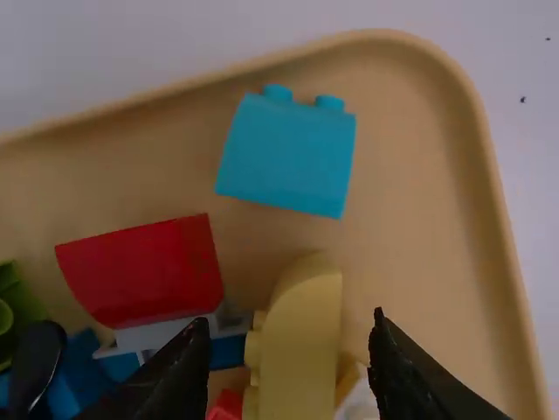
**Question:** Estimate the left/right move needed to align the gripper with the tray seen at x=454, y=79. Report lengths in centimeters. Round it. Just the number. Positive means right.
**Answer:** 5

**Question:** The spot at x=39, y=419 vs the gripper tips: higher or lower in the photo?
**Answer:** lower

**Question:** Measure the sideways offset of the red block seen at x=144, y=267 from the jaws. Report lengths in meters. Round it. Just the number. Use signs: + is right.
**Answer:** -0.04

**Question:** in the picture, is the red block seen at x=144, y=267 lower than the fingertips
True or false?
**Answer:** false

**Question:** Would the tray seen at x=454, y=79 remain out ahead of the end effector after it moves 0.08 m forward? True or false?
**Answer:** false

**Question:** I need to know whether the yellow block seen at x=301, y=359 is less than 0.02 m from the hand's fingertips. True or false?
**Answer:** true

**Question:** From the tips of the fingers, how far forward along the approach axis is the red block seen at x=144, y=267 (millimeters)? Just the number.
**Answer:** 6

